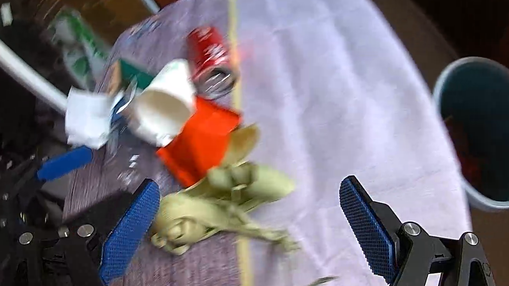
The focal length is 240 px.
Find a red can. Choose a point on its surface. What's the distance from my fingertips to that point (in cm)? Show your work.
Where the fingertips would meet: at (251, 181), depth ≈ 12.9 cm
Red can: at (215, 76), depth ≈ 28.3 cm
Ahead = object depth - fingertip depth = 28.3 - 12.9 = 15.4 cm
Right of the fingertips ≈ -4.2 cm
Down from the fingertips ≈ -8.4 cm
Distance = √(ahead² + right² + down²) = √(15.4² + (-4.2)² + (-8.4)²) = 18.0 cm
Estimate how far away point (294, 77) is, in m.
0.280
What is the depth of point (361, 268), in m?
0.156
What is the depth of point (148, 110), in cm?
25.6
